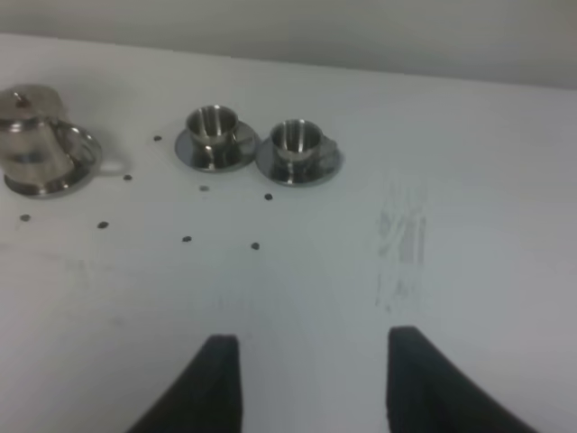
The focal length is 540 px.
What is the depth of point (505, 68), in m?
0.752
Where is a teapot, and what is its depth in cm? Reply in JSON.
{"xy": [32, 139], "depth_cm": 52.7}
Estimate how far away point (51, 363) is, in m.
0.435
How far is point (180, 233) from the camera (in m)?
0.536
